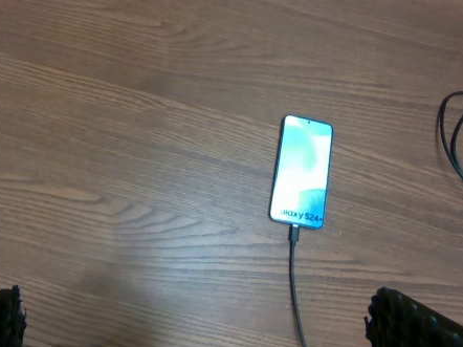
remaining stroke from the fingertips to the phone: 394mm.
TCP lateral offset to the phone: 170mm to the right.
